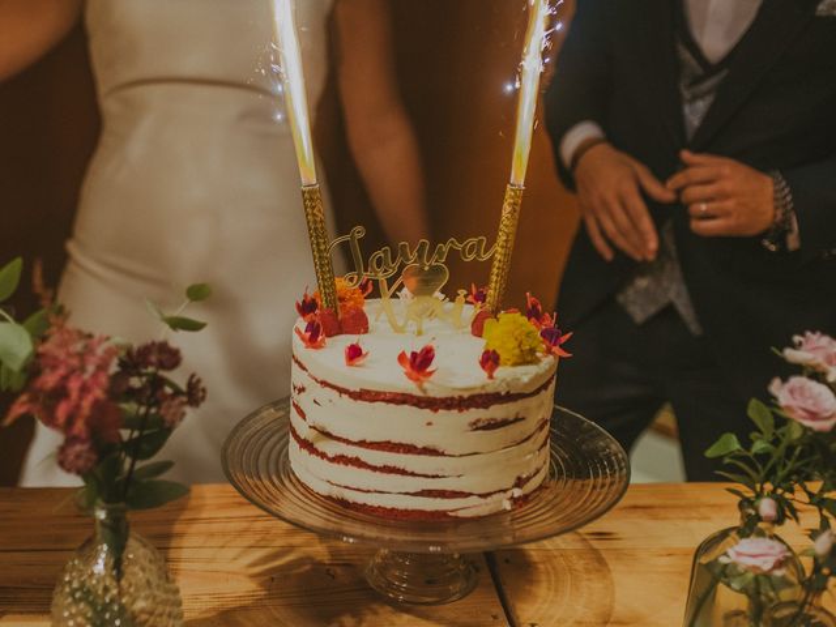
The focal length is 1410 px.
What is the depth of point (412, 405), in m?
0.978
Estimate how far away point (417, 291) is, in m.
1.068
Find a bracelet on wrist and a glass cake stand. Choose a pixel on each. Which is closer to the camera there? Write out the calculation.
Bracelet on wrist: at (780, 213), depth ≈ 141.6 cm
Glass cake stand: at (444, 540), depth ≈ 95.7 cm
Depths: 95.7 < 141.6
Closer to the camera: glass cake stand
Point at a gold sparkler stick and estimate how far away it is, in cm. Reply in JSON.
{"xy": [504, 247], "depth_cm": 106.7}
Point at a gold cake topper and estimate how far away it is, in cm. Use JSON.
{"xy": [413, 277], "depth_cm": 105.9}
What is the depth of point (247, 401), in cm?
152.8
